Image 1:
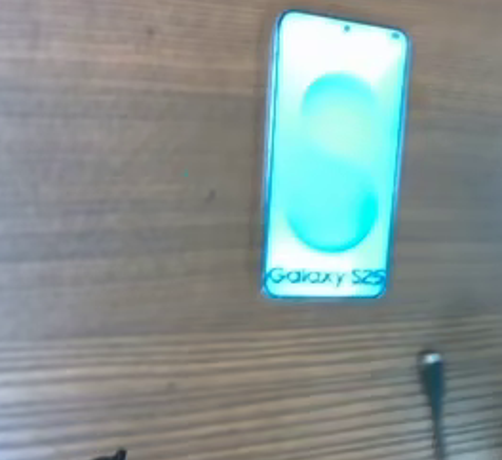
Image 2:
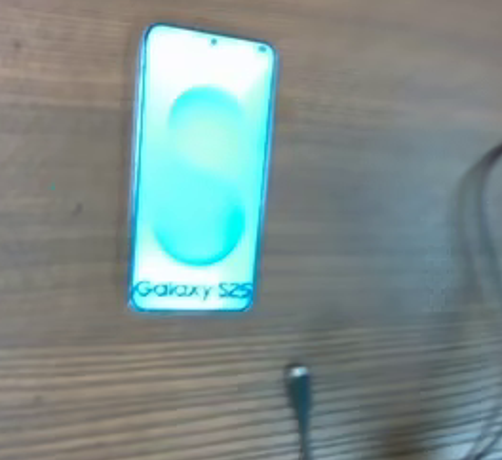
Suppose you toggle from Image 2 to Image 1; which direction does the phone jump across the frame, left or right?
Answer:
right
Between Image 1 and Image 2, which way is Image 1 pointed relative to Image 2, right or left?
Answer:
left
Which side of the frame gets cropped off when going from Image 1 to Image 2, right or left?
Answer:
left
